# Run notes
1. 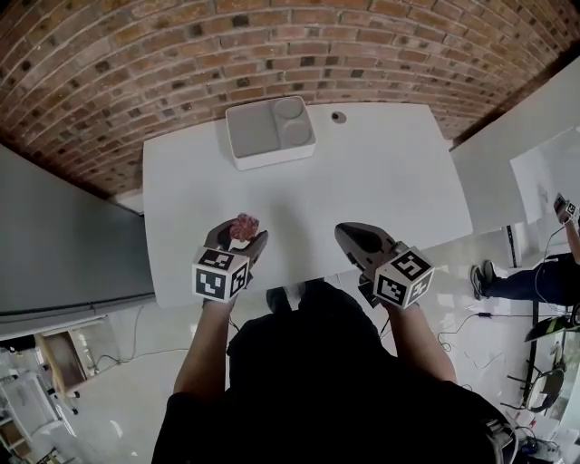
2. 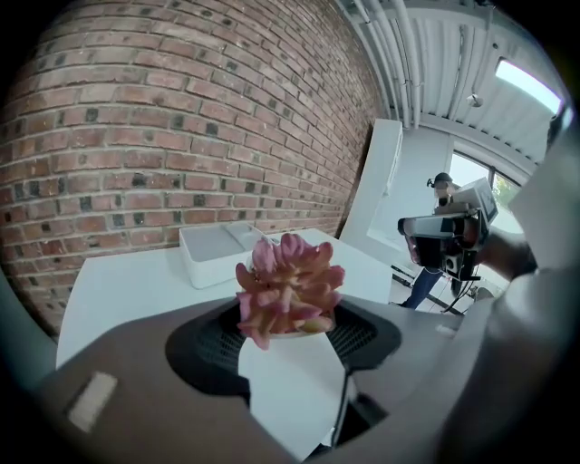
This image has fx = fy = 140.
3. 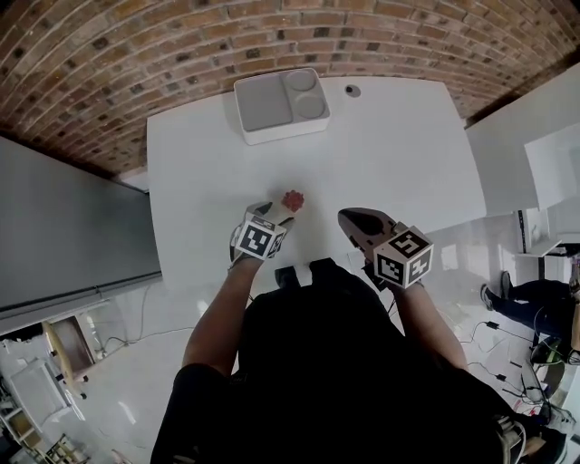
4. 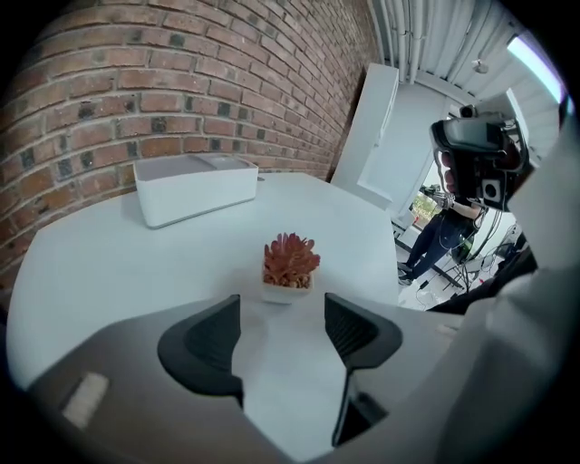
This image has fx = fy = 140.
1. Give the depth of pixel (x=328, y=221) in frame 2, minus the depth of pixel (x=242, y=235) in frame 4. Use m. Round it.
0.96
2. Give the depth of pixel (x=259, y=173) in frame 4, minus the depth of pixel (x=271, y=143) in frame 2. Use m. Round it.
0.10
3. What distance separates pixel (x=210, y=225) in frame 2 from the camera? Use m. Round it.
0.46
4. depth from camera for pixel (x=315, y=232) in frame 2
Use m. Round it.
0.95
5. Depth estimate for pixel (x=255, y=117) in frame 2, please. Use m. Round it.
0.40
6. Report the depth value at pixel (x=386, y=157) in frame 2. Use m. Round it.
1.02
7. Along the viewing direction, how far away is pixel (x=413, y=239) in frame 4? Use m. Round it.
2.00
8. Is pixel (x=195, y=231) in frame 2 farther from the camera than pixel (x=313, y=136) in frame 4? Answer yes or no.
no
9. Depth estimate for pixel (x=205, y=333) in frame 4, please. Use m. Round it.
0.05
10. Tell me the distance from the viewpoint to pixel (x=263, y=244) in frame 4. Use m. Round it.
0.23
